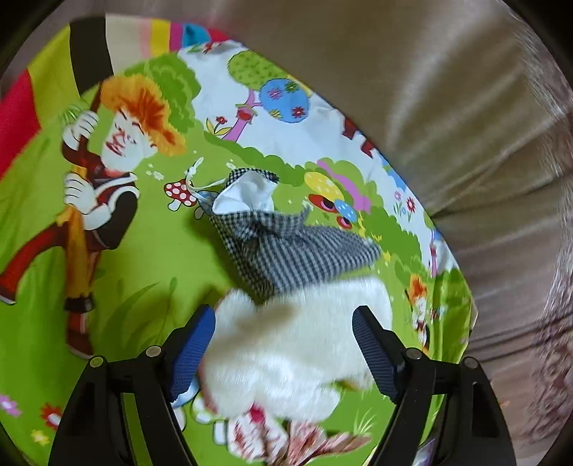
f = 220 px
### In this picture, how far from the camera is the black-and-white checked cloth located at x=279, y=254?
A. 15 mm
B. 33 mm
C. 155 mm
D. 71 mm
C

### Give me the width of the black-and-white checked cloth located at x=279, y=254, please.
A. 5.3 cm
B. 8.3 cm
A

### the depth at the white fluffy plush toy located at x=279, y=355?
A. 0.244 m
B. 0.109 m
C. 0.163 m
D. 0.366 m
C

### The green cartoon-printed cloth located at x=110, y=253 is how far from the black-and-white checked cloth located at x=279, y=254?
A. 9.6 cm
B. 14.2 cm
B

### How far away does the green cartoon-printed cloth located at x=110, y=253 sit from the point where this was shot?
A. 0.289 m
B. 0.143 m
B

